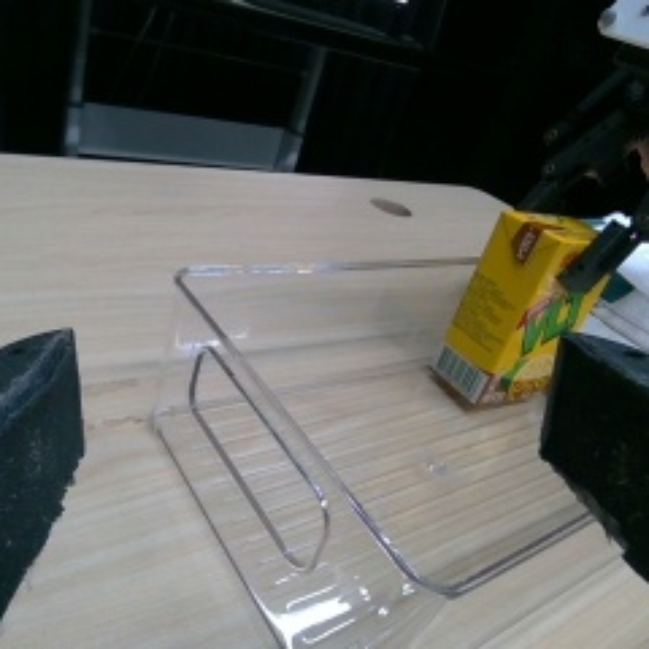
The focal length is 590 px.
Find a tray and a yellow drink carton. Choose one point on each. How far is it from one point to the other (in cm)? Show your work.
Tray: pixel (379, 496), depth ≈ 28.2 cm
Yellow drink carton: pixel (517, 309), depth ≈ 31.6 cm
Gap in the image plane ≈ 12.2 cm
Depth gap = 31.6 - 28.2 = 3.4 cm
Straight-line distance = sqrt(gap in the image plane^2 + depth gap^2) = sqrt(12.2^2 + 3.4^2) = 12.7 cm
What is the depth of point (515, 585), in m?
0.258
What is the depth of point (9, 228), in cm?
40.3
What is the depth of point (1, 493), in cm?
6.8
